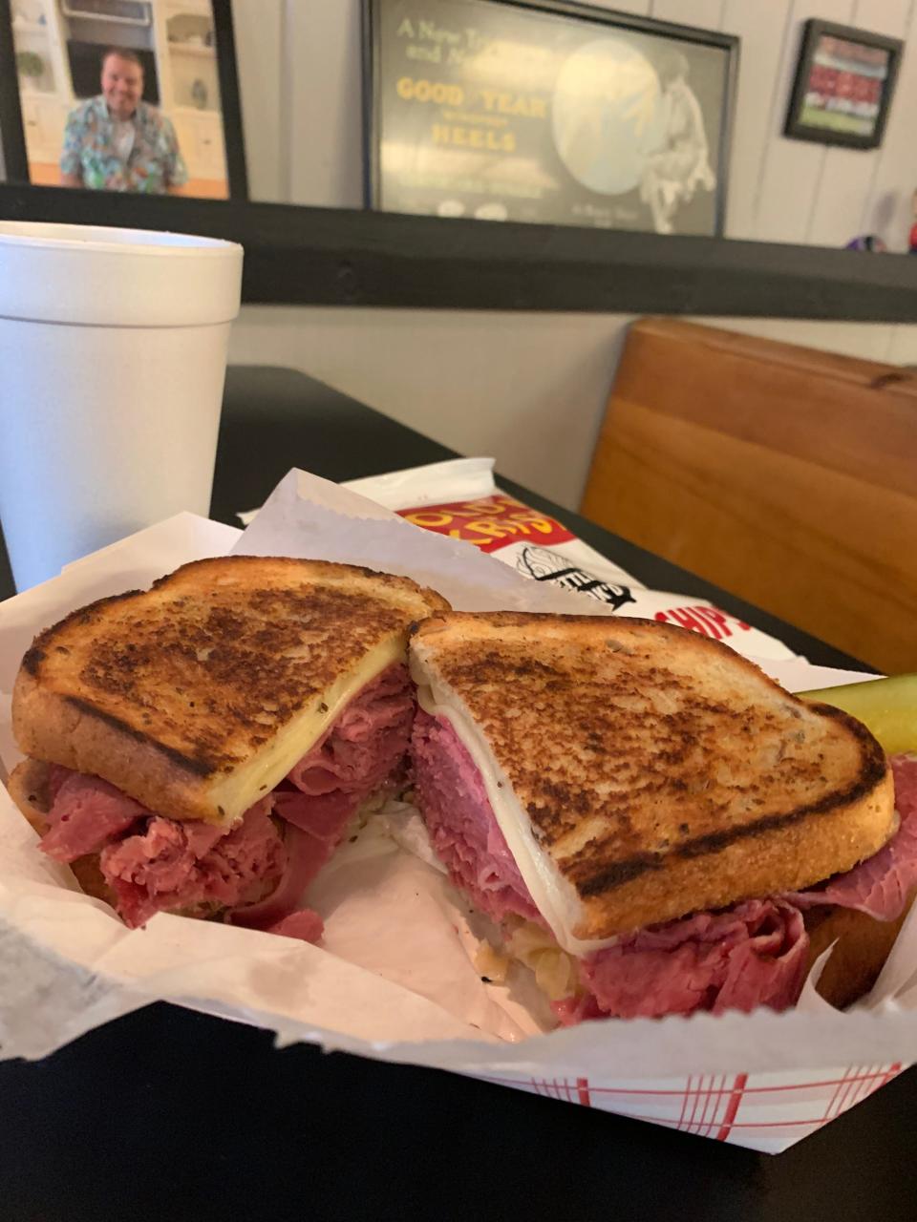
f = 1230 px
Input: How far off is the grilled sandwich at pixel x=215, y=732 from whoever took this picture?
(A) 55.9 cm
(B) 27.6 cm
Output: (B) 27.6 cm
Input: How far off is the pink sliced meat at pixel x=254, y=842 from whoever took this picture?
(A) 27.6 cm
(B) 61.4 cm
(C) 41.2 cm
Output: (A) 27.6 cm
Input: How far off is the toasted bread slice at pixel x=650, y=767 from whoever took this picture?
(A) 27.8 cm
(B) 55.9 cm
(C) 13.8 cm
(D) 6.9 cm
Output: (A) 27.8 cm
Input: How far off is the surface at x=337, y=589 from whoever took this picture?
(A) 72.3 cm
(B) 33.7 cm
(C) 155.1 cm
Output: (B) 33.7 cm
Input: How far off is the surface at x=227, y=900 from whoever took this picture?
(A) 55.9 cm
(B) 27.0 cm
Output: (B) 27.0 cm
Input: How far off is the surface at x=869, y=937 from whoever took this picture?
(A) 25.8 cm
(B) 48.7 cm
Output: (A) 25.8 cm
